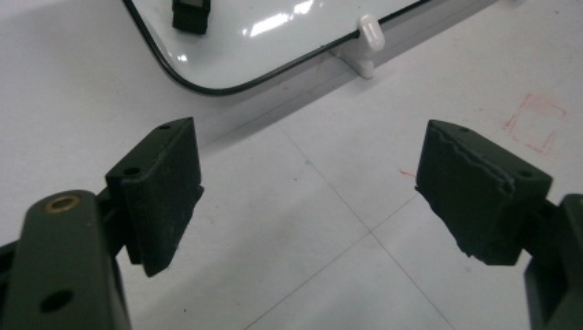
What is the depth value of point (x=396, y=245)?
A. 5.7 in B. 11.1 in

A

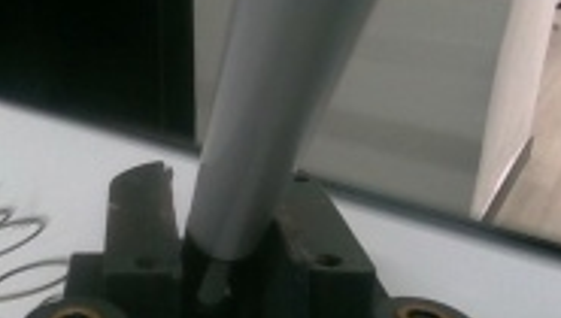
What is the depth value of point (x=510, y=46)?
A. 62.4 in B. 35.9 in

A

